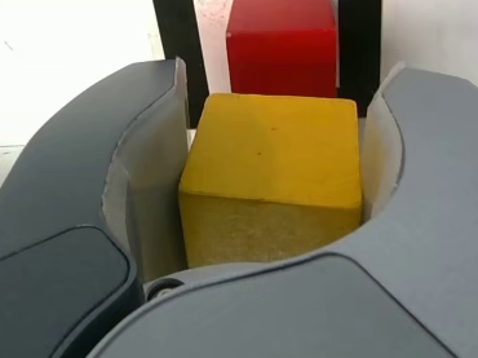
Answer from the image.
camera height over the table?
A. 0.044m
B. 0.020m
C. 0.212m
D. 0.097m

C

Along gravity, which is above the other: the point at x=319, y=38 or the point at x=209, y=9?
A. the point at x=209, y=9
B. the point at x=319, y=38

B

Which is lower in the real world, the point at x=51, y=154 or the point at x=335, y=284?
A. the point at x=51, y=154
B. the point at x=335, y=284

A

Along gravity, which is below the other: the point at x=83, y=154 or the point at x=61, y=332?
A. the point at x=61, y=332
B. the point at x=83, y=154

B

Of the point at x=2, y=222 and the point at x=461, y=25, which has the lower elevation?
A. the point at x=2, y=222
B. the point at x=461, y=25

B

